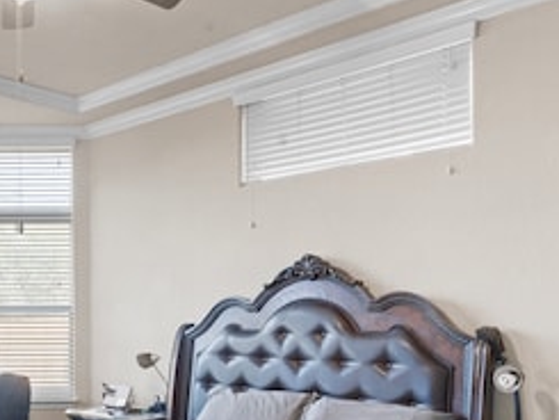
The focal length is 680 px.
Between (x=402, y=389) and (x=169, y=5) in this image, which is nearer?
(x=169, y=5)

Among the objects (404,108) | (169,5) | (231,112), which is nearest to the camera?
(169,5)

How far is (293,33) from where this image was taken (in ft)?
12.4

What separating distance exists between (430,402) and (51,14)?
106 inches

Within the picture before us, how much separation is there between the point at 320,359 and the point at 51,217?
267cm

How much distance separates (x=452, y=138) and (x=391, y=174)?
36cm

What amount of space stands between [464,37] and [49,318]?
3508mm

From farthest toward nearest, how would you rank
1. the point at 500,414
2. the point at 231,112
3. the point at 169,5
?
the point at 231,112, the point at 500,414, the point at 169,5

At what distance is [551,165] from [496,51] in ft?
2.02

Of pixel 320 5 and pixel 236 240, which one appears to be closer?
pixel 320 5

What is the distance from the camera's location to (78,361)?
16.5 ft

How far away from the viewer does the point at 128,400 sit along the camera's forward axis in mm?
4565

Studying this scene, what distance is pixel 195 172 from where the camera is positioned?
4.60 meters

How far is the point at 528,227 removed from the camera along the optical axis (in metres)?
3.22

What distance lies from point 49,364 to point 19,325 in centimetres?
38

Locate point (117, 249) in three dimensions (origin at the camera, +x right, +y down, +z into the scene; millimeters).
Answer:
(-1228, 308, 5014)

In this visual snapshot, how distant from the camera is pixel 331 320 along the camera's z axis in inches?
143

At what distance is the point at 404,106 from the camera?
12.2ft

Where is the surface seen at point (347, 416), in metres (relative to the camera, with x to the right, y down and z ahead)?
(0.32, 0.98, 3.13)

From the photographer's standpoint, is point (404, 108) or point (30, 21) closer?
point (30, 21)

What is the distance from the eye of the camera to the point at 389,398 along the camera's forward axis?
10.8 feet

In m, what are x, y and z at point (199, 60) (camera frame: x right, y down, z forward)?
(-0.49, -0.86, 4.17)

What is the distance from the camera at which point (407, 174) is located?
3649 millimetres
